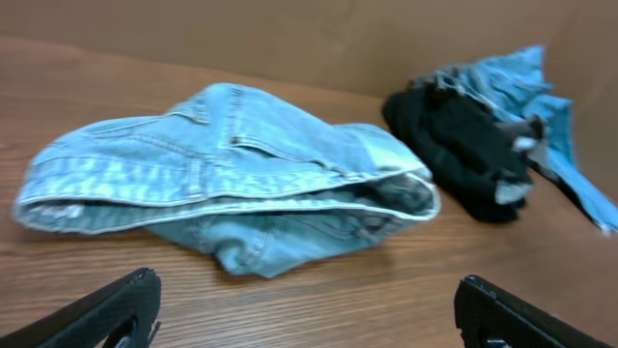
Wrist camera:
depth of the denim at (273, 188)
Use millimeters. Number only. 275
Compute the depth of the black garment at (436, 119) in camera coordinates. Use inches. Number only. 22.4
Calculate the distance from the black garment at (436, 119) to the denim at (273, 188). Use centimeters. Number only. 41.0
